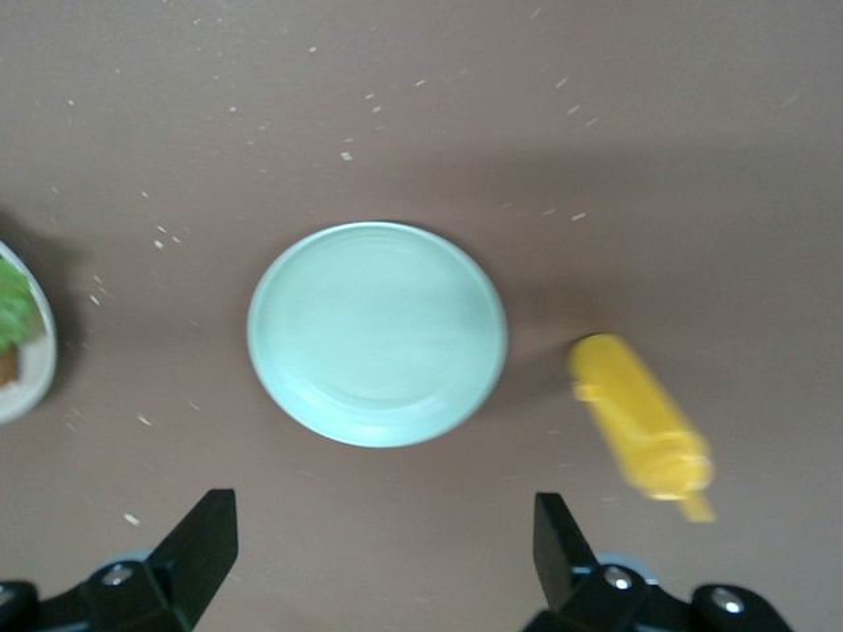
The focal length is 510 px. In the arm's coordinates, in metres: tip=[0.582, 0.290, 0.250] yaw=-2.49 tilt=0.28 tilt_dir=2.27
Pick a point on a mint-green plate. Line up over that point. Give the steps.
Mint-green plate: pixel (378, 323)
Spot straight below the gripper: (402, 267)
Offset right in the picture ≈ -0.021 m
Offset up in the picture ≈ -0.049 m
Picture right, in the arm's axes = (cos(yaw), sin(yaw)) = (cos(-2.49), sin(-2.49)) = (-0.795, -0.606)
Picture up, in the arm's axes = (-sin(yaw), cos(yaw)) = (0.606, -0.795)
Move = offset right · picture right + offset up · picture up = -0.021 · (-0.795, -0.606) + (-0.049) · (0.606, -0.795) = (-0.013, 0.052) m
New position = tip + move = (0.582, 0.290) + (-0.013, 0.052) = (0.569, 0.342) m
Length of the move = √((-0.013)² + 0.052²) = 0.054 m
Lined up already (within 0.02 m)? 0.054 ≥ 0.02, so no
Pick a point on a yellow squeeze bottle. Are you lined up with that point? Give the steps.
Yellow squeeze bottle: pixel (660, 450)
Spot straight below the gripper: (402, 267)
Offset right in the picture ≈ 0.154 m
Offset up in the picture ≈ -0.075 m
Picture right, in the arm's axes = (cos(yaw), sin(yaw)) = (cos(-2.49), sin(-2.49)) = (-0.795, -0.606)
Picture up, in the arm's axes = (-sin(yaw), cos(yaw)) = (0.606, -0.795)
Move = offset right · picture right + offset up · picture up = 0.154 · (-0.795, -0.606) + (-0.075) · (0.606, -0.795) = (-0.168, -0.034) m
New position = tip + move = (0.582, 0.290) + (-0.168, -0.034) = (0.414, 0.256) m
Length of the move = √((-0.168)² + (-0.034)²) = 0.171 m
Lined up (within 0.02 m)? 0.171 ≥ 0.02, so no
